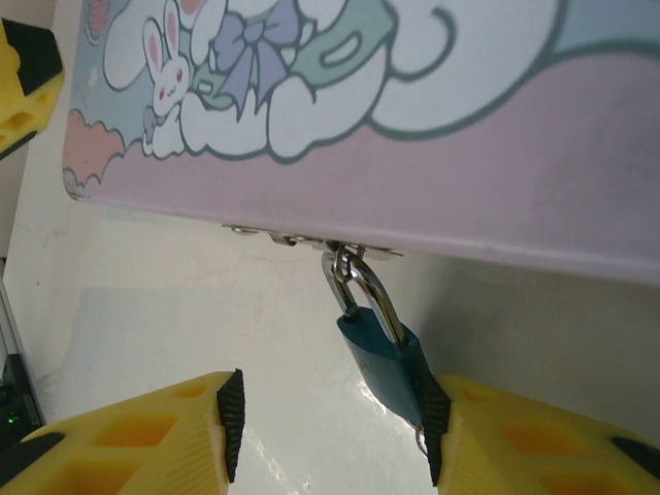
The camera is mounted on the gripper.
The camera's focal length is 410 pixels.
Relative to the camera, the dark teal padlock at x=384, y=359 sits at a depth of 3.5 in.
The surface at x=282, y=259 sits 6.4 in from the camera.
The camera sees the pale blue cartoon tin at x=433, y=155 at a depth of 1.6 in.
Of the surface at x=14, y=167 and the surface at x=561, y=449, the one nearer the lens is the surface at x=561, y=449.
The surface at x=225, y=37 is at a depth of 2.6 in.
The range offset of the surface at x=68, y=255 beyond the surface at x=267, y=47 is 11.5 in.
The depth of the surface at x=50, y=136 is 16.8 in.
